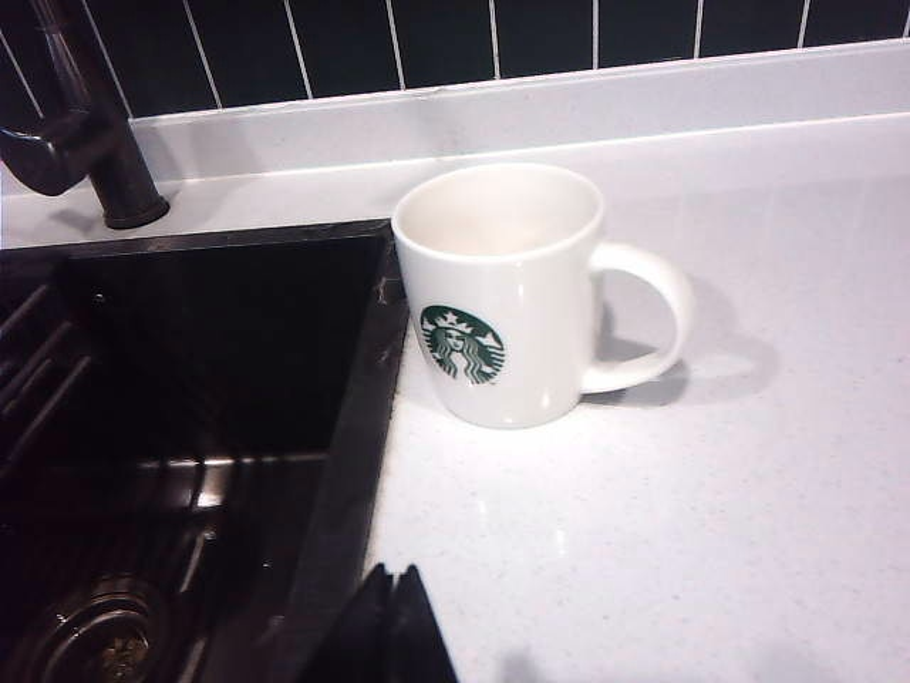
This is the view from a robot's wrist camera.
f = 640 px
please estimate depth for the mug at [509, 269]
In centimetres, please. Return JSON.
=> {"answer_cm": 23.1}
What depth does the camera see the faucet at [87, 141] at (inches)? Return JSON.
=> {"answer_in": 17.6}
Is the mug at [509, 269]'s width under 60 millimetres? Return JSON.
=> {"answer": false}
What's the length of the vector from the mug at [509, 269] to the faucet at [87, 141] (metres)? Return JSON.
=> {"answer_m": 0.367}
